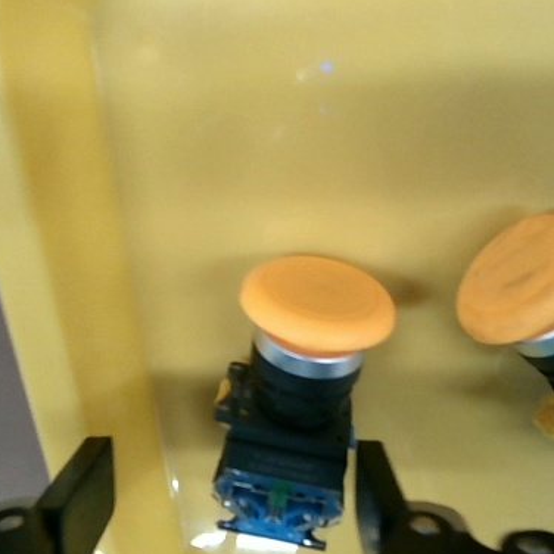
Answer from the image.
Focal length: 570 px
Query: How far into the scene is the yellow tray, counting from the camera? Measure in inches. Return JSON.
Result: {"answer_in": 5.7}
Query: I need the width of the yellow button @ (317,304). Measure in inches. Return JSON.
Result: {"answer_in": 1.5}
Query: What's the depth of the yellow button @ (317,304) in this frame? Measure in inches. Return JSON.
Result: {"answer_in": 5.4}
